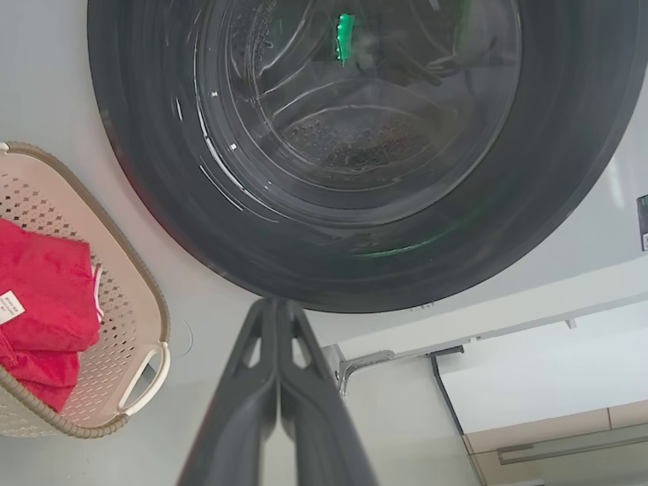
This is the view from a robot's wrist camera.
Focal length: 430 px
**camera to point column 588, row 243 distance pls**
About 50.2 centimetres.

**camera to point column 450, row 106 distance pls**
About 45.3 centimetres.

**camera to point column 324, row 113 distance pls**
About 49.5 centimetres.

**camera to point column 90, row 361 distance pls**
About 50.8 centimetres.

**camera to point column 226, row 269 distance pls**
About 49.1 centimetres.

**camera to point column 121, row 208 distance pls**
About 50.2 centimetres.

